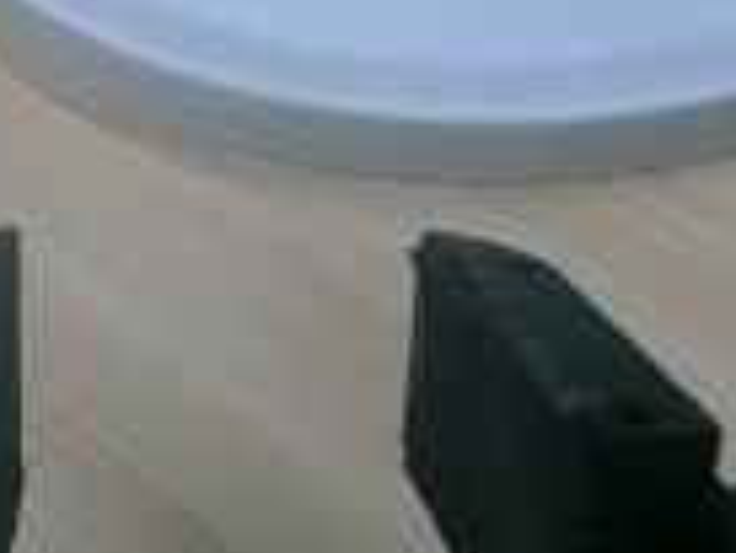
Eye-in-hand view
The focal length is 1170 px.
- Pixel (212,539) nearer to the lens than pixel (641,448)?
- No
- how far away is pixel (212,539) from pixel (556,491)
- 7.3 cm
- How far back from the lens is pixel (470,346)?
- 8.7 cm
